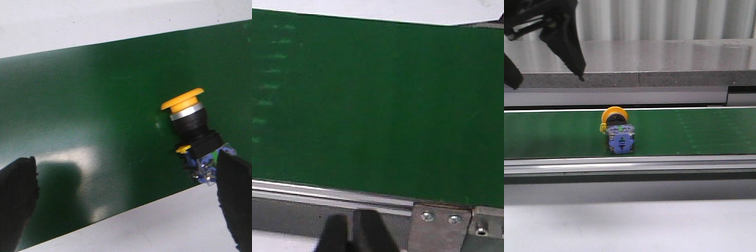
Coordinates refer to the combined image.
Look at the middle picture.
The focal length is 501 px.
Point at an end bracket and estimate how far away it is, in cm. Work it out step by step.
Pixel: (440, 232)
Opposite edges: (410, 226), (465, 236)
Size in pixels = sqrt((465 - 410)^2 + (236 - 226)^2) = 56 px
Real size ≈ 3.3 cm
Depth = focal length * real size / size in pixels = 501 * 3.3 / 56 = 29.5 cm
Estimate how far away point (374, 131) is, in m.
0.316
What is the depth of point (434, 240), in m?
0.312
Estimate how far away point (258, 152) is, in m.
0.307
